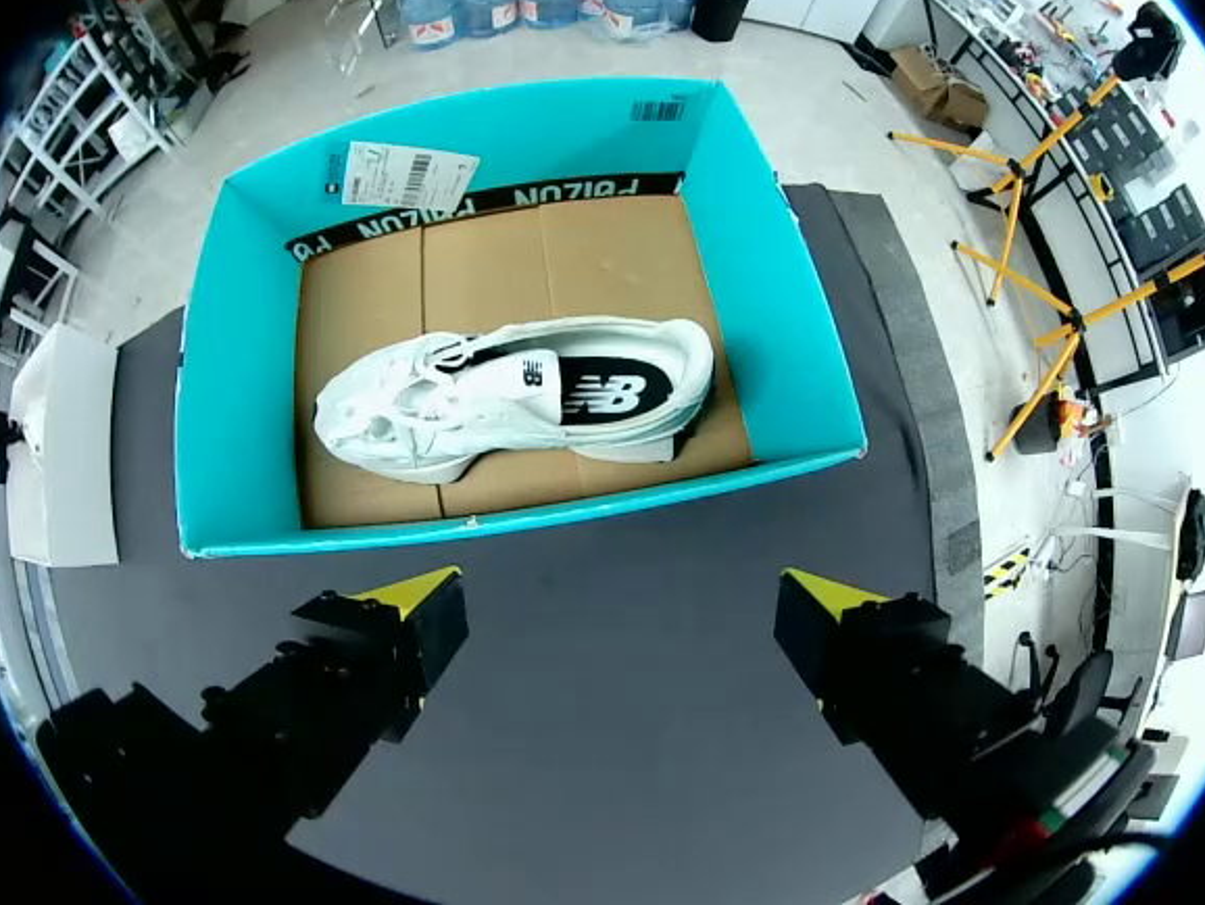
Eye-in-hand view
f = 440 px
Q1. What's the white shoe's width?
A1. I'd estimate 77 millimeters.

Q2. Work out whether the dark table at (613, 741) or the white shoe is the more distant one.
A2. The dark table is more distant.

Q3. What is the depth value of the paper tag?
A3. Around 275 millimeters.

